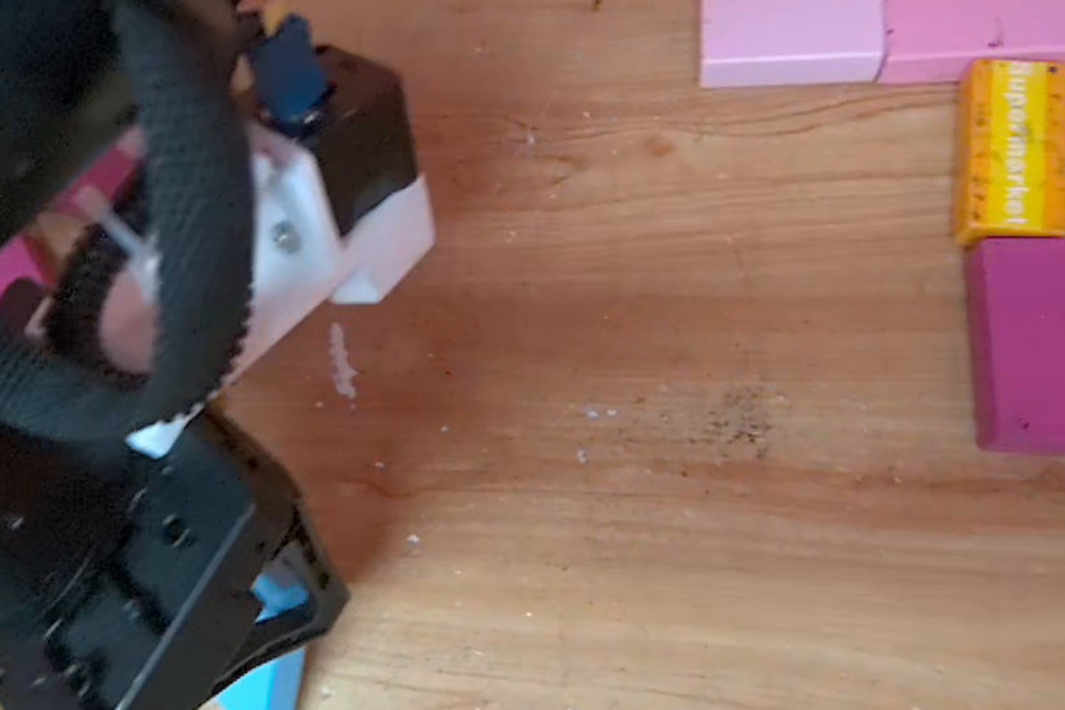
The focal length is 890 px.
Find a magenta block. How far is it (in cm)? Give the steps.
Position in the image: (1039, 413)
Edge pixels: (1026, 238), (1042, 453)
Span in pixels = sqrt((1042 - 1026)**2 + (453 - 238)**2) = 216 px
True span ~ 6.3 cm
Distance from the camera = focal length * true span / span in pixels = 890 * 6.3 / 216 = 26.0 cm
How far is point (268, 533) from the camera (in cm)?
19.4
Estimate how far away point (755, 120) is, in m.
0.32
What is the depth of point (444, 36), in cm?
35.4
